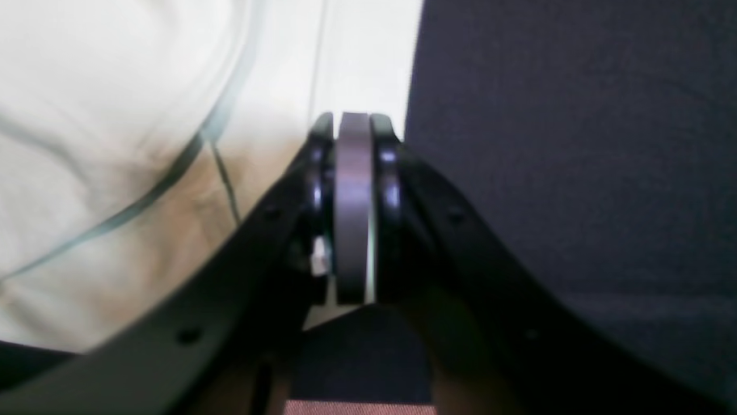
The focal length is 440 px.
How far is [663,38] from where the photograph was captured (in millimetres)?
177

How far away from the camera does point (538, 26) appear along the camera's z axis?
6.90 inches

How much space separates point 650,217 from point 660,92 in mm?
53

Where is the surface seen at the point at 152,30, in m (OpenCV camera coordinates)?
(-0.080, -0.065, 0.158)

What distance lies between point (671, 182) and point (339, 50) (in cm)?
15.0

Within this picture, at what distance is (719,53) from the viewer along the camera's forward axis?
0.584 ft

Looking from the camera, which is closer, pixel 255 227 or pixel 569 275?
pixel 255 227

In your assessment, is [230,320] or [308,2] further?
[308,2]

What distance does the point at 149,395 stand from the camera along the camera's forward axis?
0.050 m

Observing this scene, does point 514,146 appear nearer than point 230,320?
No

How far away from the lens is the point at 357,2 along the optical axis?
0.166 meters

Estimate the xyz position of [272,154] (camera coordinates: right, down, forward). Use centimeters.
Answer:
(-3.7, -2.0, 16.7)

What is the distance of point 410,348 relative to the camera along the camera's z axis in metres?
0.204

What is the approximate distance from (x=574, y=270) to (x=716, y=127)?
0.083 m

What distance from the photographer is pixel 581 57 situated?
17.8 cm

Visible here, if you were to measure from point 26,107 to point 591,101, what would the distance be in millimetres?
222

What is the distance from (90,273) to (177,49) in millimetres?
95

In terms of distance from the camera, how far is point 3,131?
16.4 centimetres

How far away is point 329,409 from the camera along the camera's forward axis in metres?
0.210

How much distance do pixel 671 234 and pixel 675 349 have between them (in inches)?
2.09

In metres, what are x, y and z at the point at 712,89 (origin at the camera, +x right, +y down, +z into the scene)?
(0.142, -0.049, 0.181)
